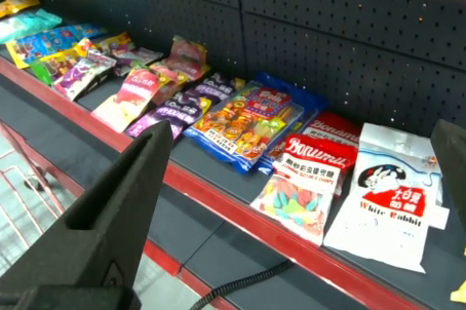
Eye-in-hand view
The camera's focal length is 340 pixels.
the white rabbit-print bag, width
117mm
